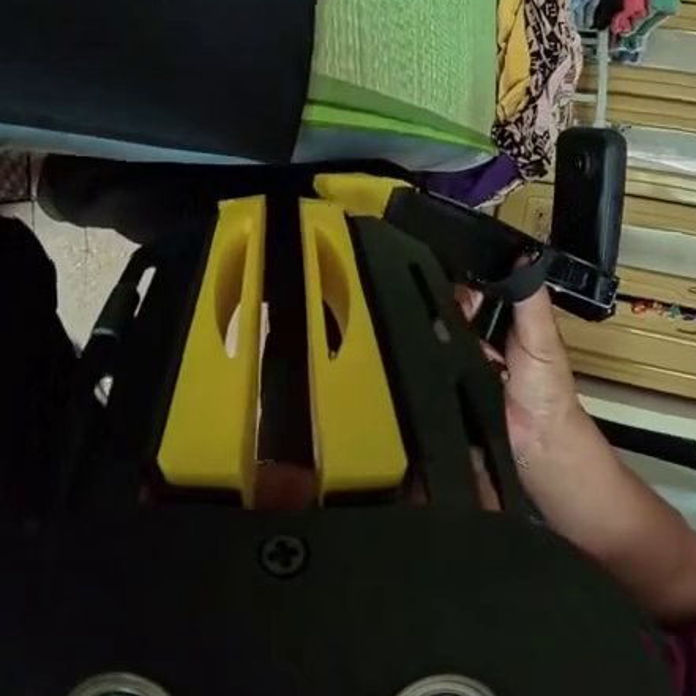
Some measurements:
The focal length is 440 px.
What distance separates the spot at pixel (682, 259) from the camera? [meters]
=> About 1.58 m.
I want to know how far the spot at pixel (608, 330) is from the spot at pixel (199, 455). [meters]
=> About 2.06 m.
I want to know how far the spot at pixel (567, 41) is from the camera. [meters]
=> About 0.69 m.
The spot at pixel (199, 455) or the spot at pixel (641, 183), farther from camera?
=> The spot at pixel (641, 183).
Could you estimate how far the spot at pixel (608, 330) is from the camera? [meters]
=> About 1.78 m.
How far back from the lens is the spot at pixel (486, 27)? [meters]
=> About 0.57 m.
